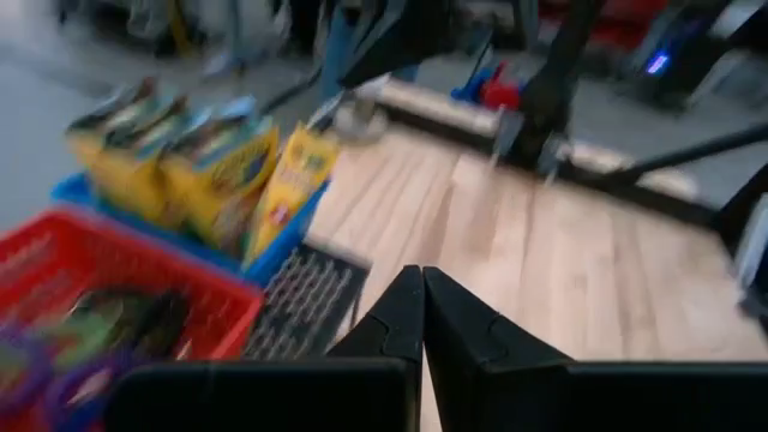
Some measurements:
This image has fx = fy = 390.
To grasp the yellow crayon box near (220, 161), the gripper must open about 6.8 cm.
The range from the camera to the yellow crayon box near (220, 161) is 23.4 cm.
